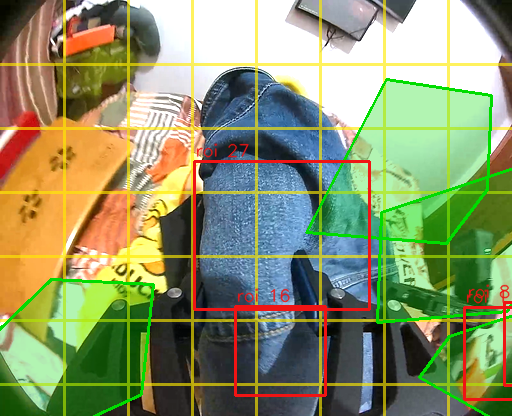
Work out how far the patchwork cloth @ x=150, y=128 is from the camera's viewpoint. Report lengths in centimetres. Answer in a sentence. The scene depth at the patchwork cloth @ x=150, y=128 is 49.8 centimeters.
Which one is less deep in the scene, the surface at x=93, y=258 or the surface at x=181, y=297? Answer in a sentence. The surface at x=93, y=258 and the surface at x=181, y=297 differ in depth, and the closer of them is the surface at x=181, y=297.
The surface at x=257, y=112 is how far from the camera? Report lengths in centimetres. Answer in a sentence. The distance between the lens and the surface at x=257, y=112 is 11.7 centimeters.
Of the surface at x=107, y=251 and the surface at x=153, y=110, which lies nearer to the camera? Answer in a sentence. Comparing the surface at x=107, y=251 and the surface at x=153, y=110, the smaller distance from the camera belongs to the surface at x=107, y=251.
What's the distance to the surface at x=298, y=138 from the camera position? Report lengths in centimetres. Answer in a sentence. The estimated depth of the surface at x=298, y=138 from the camera is 11.3 centimeters.
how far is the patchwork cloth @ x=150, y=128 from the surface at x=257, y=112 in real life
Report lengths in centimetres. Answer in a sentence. The distance separating the surface at x=257, y=112 and the patchwork cloth @ x=150, y=128 is roughly 52.6 centimeters.
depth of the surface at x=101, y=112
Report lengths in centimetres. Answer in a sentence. The distance from the camera to the surface at x=101, y=112 is 44.2 centimeters.
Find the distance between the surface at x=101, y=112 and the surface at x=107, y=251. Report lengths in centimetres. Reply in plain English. Straight-line distance, the surface at x=101, y=112 to the surface at x=107, y=251: 50.0 centimeters.
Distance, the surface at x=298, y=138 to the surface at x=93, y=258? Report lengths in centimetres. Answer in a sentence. The distance of the surface at x=298, y=138 from the surface at x=93, y=258 is about 34.9 centimeters.
